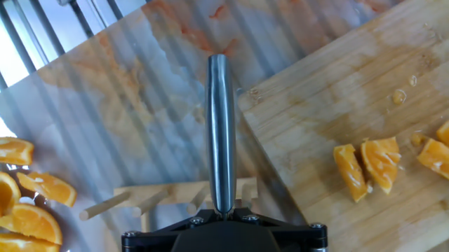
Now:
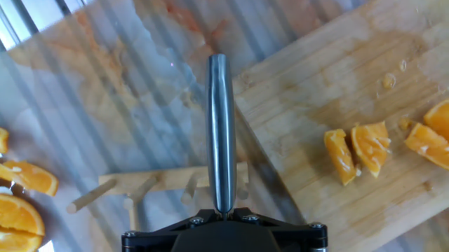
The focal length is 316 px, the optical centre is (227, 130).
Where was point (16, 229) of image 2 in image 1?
[36, 237]
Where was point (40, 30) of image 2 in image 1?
[66, 51]
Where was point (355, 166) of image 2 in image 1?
[366, 183]
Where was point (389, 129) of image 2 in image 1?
[400, 144]
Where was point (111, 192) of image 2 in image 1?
[125, 204]
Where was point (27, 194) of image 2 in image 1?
[48, 205]
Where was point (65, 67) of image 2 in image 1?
[87, 86]
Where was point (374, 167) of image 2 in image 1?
[385, 183]
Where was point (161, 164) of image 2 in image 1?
[173, 177]
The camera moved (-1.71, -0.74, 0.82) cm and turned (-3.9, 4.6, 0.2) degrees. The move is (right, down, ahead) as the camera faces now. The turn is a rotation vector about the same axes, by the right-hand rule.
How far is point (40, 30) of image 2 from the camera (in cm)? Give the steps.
Match in image 1: (66, 51)
Lens distortion: small
With the camera's turn undone = (66, 51) rotated by (3.9, -4.6, -0.2) degrees = (29, 24)
Shift in x = 29 - 40 = -11 px
Pixels from centre = 29 - 227 = -198 px
Depth = (focal length * move right - pixels from centre * move ahead) / shift = (316 * (-1.71) - (-198) * 0.82) / (-11) = (-540.36 - (-162.36)) / (-11) = -378 / (-11) = 34.4 cm
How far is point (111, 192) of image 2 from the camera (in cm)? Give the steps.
Match in image 1: (125, 204)
Lens distortion: small
With the camera's turn undone = (125, 204) rotated by (3.9, -4.6, -0.2) degrees = (98, 184)
Shift in x = 98 - 111 = -13 px
Pixels from centre = 98 - 227 = -129 px
Depth = (focal length * move right - pixels from centre * move ahead) / shift = (316 * (-1.71) - (-129) * 0.82) / (-13) = (-540.36 - (-105.78)) / (-13) = -434.58 / (-13) = 33.4 cm
